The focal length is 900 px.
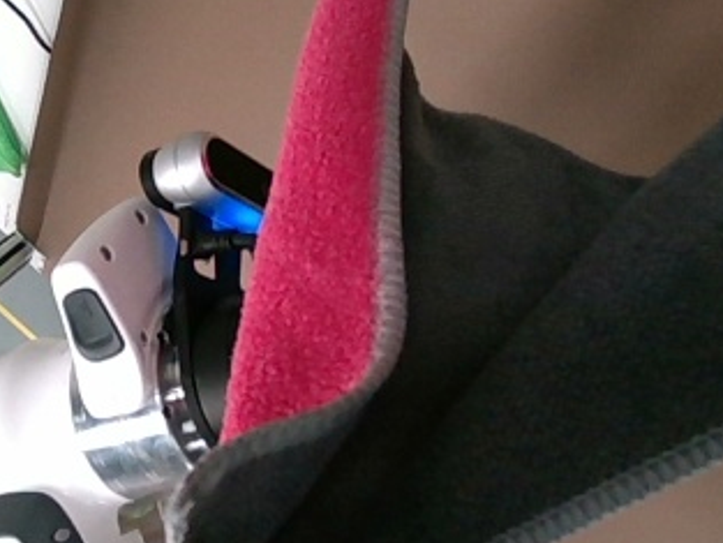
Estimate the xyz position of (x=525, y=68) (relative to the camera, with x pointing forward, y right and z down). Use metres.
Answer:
(0.708, 0.121, -0.153)

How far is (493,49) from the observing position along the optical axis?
0.712 meters

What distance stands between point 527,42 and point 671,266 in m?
0.540

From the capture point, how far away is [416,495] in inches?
6.74

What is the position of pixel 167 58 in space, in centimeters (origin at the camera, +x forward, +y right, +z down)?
(90.9, -19.9, -21.6)

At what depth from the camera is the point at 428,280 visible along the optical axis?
192 millimetres

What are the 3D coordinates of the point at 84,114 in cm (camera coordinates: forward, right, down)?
(103.9, -32.8, -18.6)

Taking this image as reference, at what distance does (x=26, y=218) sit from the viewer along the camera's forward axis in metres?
1.234

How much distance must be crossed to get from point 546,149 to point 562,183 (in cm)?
1.7

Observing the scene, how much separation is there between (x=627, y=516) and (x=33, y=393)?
772mm

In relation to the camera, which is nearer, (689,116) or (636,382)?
(636,382)

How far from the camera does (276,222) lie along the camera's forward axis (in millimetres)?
193

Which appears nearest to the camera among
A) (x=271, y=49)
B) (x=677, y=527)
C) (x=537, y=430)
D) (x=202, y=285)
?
(x=537, y=430)

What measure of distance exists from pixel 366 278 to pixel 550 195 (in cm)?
6.9

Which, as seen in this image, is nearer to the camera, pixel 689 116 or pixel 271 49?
pixel 689 116

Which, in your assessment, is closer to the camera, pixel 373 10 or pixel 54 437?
pixel 373 10

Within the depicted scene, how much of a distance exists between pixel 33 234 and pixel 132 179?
29.6cm

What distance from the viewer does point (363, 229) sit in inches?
7.01

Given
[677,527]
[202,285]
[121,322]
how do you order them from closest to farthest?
[121,322]
[202,285]
[677,527]

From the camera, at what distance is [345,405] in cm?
15.7

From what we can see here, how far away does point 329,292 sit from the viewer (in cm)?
17.4

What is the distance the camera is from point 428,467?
0.570 feet

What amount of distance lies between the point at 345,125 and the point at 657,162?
1.820 feet
